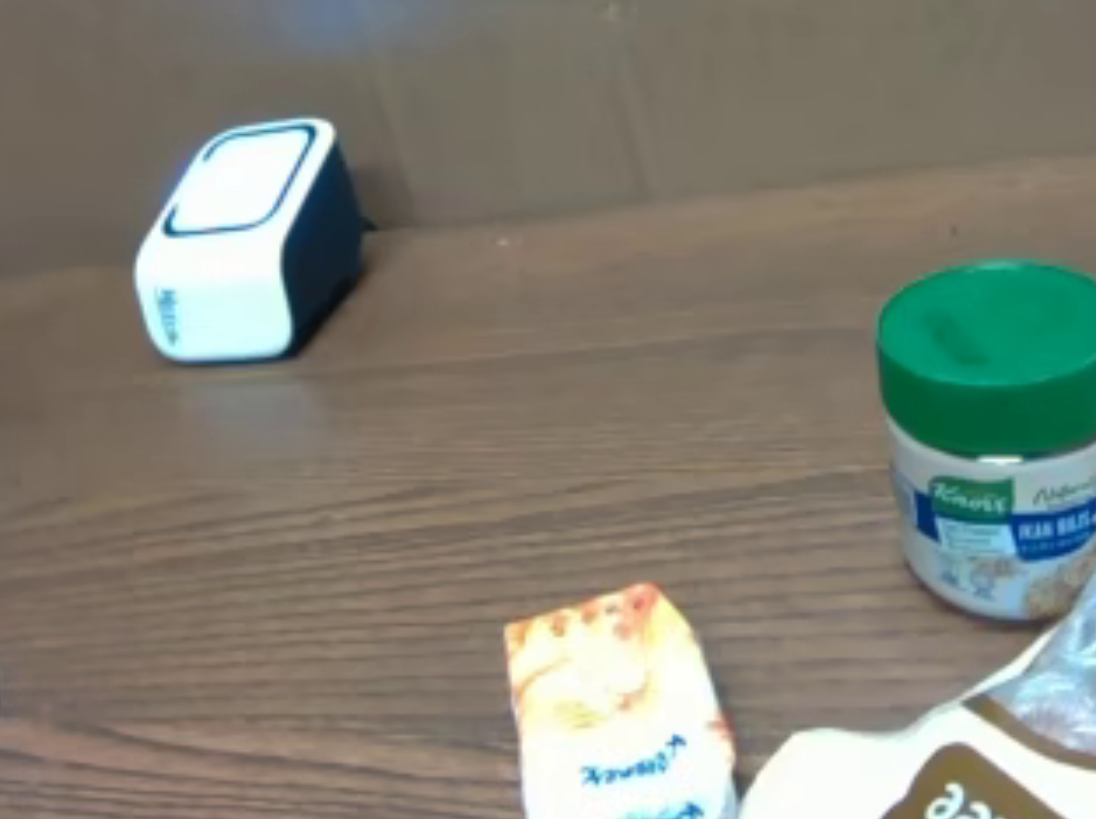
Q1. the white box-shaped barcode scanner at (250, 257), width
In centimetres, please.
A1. 11.8 centimetres

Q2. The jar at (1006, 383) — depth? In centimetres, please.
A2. 28.9 centimetres

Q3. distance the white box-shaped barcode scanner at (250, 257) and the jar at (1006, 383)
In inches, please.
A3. 15.3 inches

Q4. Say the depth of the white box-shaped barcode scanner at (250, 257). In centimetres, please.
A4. 56.6 centimetres

